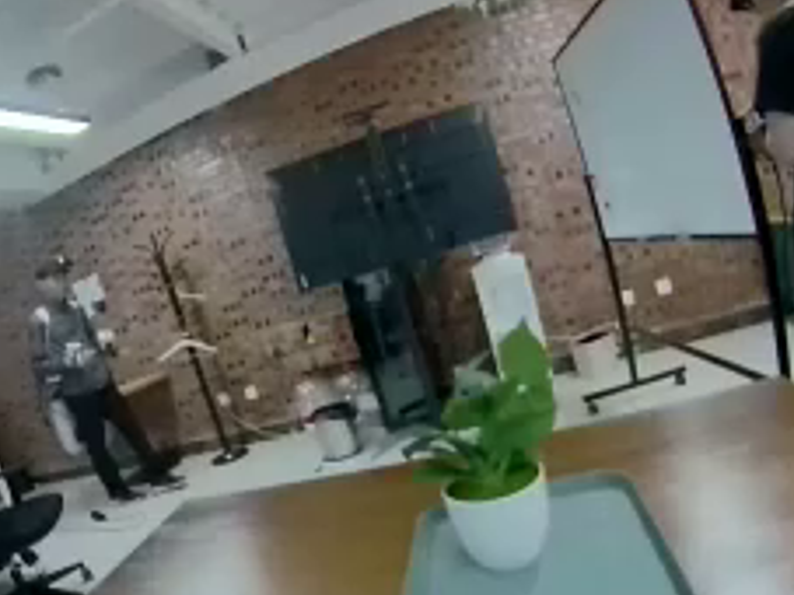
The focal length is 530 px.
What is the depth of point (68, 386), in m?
3.458
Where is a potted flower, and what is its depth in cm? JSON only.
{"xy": [494, 428], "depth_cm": 46.5}
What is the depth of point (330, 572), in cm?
60.2
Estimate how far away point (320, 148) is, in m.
3.504
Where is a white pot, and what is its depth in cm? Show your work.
Pixel: (505, 530)
Opposite edges: (460, 535), (546, 517)
Span in pixels = √((546 − 460)² + (535 − 517)²) = 88 px
Real span ≈ 8.3 cm
Distance from the camera = focal length × real span / span in pixels = 530 × 8.3 / 88 = 50.0 cm
